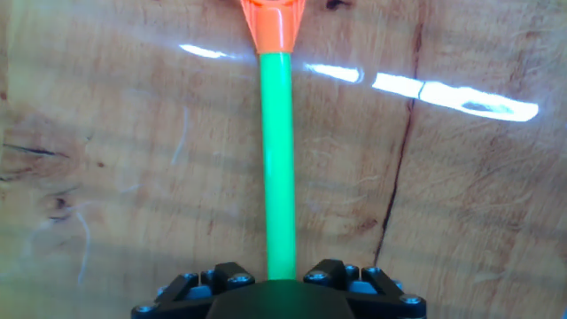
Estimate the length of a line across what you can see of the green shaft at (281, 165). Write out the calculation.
True size ≈ 1.5 cm
Opposite edges: (264, 166), (294, 165)
Size in the image = sqrt((294 - 264)^2 + (166 - 165)^2) = 30 px
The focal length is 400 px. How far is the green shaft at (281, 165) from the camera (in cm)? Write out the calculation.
Depth = focal length * true size / size in the image = 400 * 1.5 / 30 = 20.0 cm
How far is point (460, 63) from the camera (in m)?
0.277
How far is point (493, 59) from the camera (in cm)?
27.8
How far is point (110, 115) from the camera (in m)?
0.267
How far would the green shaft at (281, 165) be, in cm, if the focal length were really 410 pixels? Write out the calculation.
Depth = focal length * true size / size in the image = 410 * 1.5 / 30 = 20.5 cm
